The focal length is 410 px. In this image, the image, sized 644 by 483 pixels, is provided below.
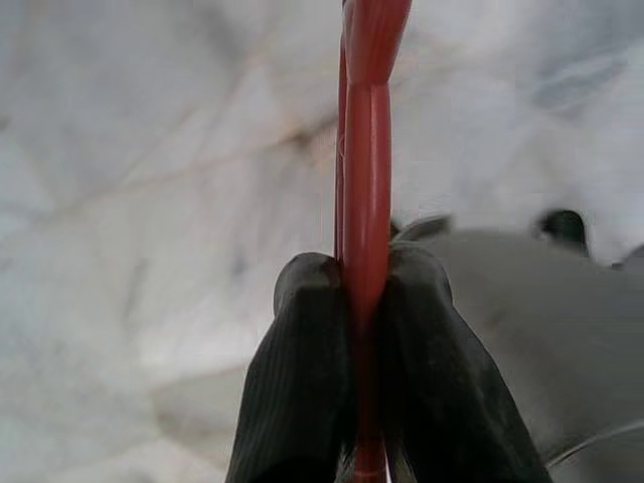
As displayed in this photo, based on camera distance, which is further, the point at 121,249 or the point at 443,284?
the point at 121,249

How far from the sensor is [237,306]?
0.62 metres

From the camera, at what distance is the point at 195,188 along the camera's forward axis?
60.8 cm

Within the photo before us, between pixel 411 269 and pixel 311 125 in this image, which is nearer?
pixel 411 269

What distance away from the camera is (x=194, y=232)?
0.61 meters

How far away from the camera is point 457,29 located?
585mm

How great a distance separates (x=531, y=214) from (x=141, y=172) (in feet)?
1.91

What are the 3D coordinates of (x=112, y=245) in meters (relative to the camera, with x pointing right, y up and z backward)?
(-0.329, -0.005, -0.628)

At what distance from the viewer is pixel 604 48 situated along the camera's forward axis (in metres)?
0.59

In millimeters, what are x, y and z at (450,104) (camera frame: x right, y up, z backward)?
(180, 199, -592)

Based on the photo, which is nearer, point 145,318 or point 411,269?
point 411,269

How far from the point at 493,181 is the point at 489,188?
12 millimetres

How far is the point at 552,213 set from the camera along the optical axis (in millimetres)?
600

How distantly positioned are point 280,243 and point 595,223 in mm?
466

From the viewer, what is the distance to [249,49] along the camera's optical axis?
0.59 m

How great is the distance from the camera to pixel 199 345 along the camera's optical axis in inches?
25.05

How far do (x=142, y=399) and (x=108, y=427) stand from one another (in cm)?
7.7

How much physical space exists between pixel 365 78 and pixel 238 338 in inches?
23.72

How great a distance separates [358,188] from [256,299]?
56.8 centimetres

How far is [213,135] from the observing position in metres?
0.60

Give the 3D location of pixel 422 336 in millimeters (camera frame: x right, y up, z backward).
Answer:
(15, -15, -64)
